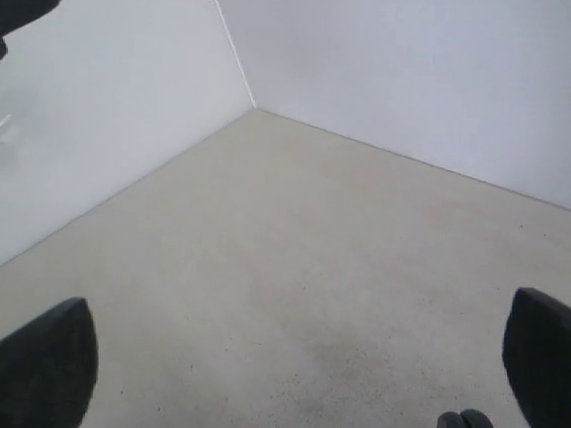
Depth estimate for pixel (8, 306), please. 0.767 m
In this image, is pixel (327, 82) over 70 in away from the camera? no
